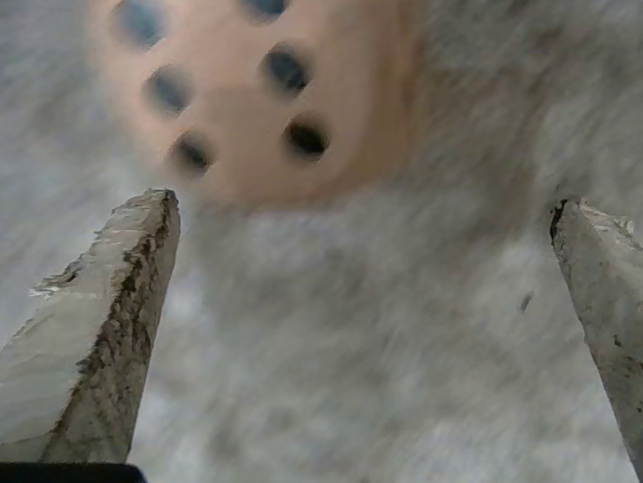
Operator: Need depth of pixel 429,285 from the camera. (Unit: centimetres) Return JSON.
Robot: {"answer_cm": 15.1}
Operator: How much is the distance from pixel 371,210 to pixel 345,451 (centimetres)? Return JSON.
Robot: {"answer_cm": 11.0}
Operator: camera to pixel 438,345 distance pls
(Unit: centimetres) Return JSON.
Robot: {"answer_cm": 16.2}
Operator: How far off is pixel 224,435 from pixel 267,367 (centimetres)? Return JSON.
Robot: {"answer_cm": 5.3}
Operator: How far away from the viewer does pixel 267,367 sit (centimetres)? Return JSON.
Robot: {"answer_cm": 19.1}
